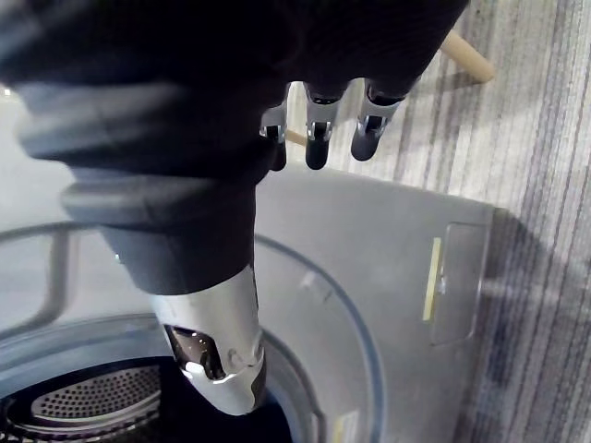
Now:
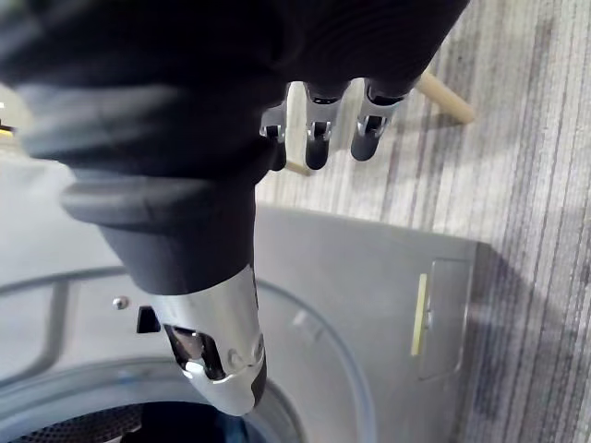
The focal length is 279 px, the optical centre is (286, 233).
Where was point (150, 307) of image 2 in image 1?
hidden
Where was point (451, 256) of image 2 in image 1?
[466, 220]
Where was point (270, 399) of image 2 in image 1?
[279, 358]
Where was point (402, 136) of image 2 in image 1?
[415, 100]
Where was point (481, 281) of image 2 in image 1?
[497, 247]
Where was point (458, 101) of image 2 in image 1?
[476, 57]
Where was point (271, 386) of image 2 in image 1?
[281, 346]
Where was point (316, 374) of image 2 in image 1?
[326, 335]
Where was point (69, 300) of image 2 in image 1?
[70, 251]
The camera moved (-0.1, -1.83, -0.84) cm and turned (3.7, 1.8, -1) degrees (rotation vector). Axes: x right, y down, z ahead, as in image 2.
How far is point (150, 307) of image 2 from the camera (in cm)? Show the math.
Match in image 1: hidden, so can't triangulate
Estimated depth ≈ 16.8 cm
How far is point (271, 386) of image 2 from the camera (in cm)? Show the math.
Match in image 1: (281, 346)
Lens distortion: small
Without the rotation = (281, 346) rotated by (-3.7, -1.8, 1) degrees = (270, 368)
Disparity in y = 368 - 386 = -18 px
Pixels from centre = 368 - 233 = 135 px
Depth = (focal length · move down - pixels from centre · move ahead) / disparity = (279 · (-1.83) - 135 · (-0.84)) / (-18) = (-510.57 - (-113.4)) / (-18) = -397.17 / (-18) = 22.1 cm
